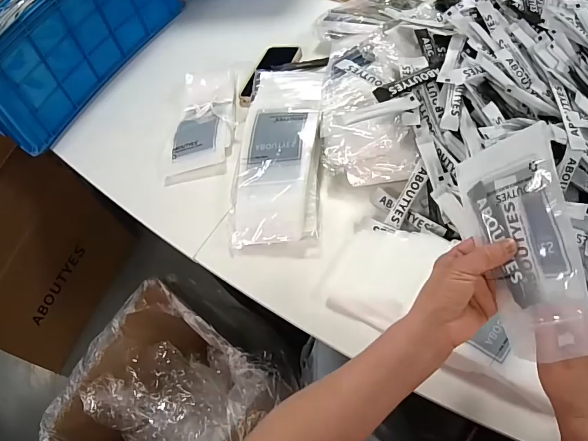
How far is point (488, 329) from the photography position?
1.427 ft

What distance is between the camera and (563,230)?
0.280m

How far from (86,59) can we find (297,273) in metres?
0.823

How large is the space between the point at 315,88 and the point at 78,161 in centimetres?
60.2

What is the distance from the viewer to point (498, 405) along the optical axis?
0.421 meters

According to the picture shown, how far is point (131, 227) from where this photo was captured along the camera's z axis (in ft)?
4.810

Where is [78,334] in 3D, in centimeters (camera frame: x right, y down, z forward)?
(-87.0, 42.4, 146.1)

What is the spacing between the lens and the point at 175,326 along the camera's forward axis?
940mm

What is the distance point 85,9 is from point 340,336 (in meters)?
0.961

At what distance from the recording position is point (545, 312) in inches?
12.14

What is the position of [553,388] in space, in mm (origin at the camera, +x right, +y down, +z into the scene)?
(219, 150, 296)

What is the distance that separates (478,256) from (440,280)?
4.1cm

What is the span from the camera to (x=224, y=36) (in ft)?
3.085

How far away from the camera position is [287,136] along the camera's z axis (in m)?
0.645

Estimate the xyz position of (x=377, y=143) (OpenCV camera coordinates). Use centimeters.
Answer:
(11.3, -10.7, 56.8)

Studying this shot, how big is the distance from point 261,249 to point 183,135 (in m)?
0.295

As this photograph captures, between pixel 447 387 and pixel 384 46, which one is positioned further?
pixel 384 46

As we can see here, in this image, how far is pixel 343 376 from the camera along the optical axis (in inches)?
13.23

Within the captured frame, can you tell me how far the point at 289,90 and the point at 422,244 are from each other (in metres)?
0.362
